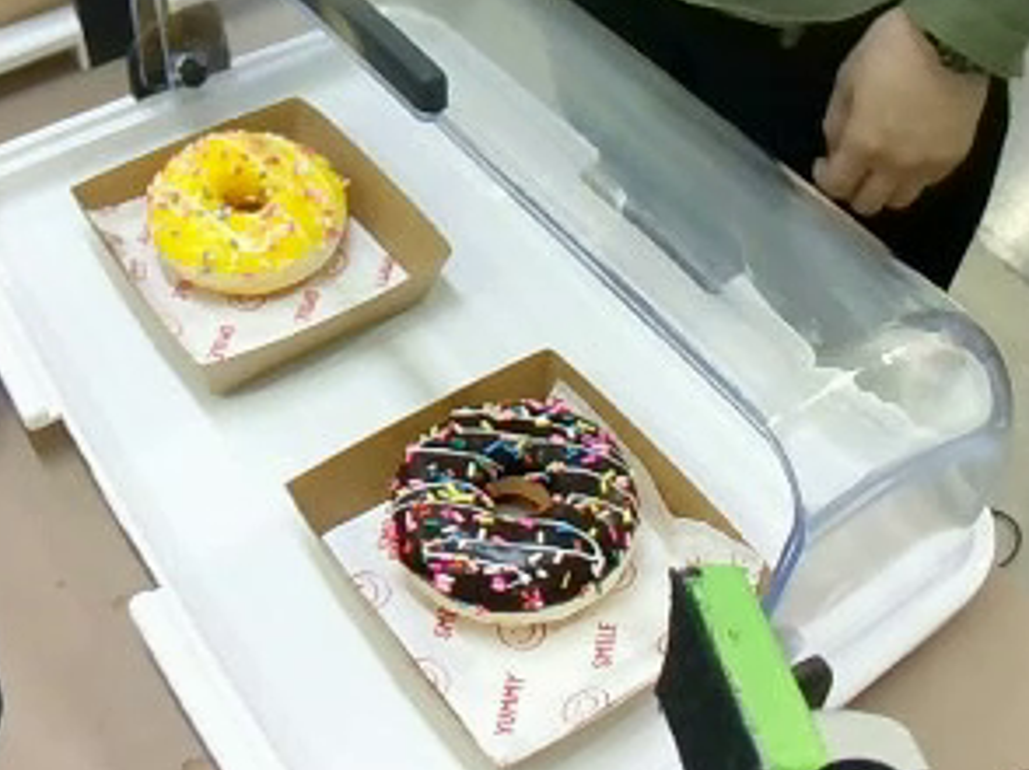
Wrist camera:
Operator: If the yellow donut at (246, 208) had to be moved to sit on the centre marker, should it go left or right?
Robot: right
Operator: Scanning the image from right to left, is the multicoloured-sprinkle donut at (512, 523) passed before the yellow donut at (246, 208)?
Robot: yes
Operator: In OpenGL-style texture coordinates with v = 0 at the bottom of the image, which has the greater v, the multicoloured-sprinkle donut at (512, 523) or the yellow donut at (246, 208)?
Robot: the yellow donut
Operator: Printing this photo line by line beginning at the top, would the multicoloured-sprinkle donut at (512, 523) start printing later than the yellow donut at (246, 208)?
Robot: yes
